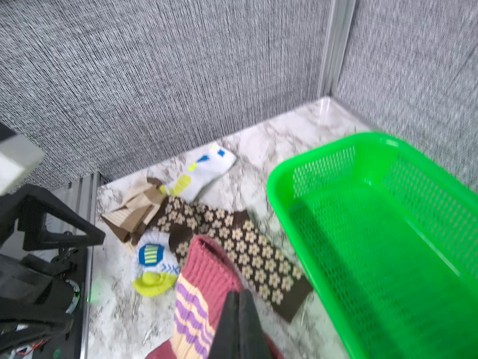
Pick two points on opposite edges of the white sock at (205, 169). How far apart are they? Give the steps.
Physical size ≈ 17.2 cm
Opposite edges: (174, 195), (228, 151)
Size in the image = √((228 − 174)² + (195 − 151)²) = 70 px
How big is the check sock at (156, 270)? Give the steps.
Physical size ≈ 12.1 cm
Opposite edges: (156, 295), (157, 230)
Size in the image = √((157 − 156)² + (295 − 230)²) = 65 px
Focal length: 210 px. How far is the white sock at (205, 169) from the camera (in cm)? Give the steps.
Distance from the camera = focal length × physical size / size in the image = 210 × 17.2 / 70 = 51.6 cm
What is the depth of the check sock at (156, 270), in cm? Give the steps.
Distance from the camera = focal length × physical size / size in the image = 210 × 12.1 / 65 = 39.1 cm
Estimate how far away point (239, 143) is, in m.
0.597
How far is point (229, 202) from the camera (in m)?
0.485
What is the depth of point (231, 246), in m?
0.415
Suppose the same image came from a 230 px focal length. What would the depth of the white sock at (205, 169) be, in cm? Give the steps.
Distance from the camera = focal length × physical size / size in the image = 230 × 17.2 / 70 = 56.5 cm
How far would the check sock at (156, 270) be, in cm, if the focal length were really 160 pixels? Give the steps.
Distance from the camera = focal length × physical size / size in the image = 160 × 12.1 / 65 = 29.8 cm
